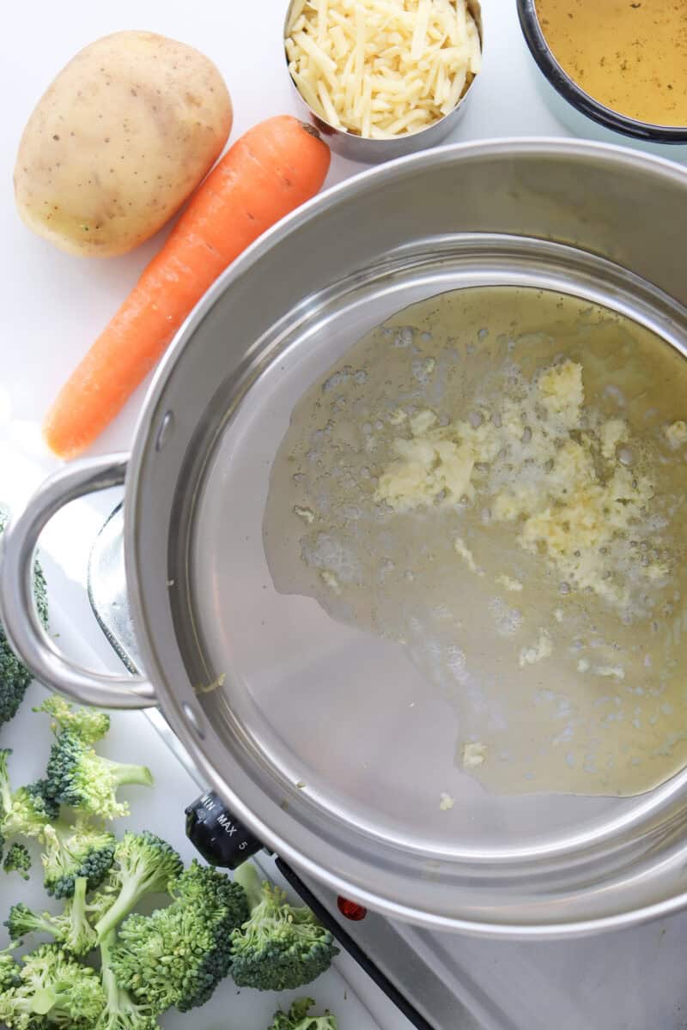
Question: Distance, the burner control knob at (218, 833) to point (75, 239)? In centimetres, please.
Answer: 26

Question: Distance, the large potato at (119, 141) to the broccoli floret at (182, 942)? In centimetres, please.
Answer: 34

Question: Distance, the orange carrot at (189, 269) to point (569, 266)? In centimetres, please.
Answer: 17

Question: Distance, point (679, 839) to point (168, 144)? In centimetres, please.
Answer: 36

Question: Guess how far the burner control knob at (218, 833) is from the lens. In centimetres, please.
Answer: 57

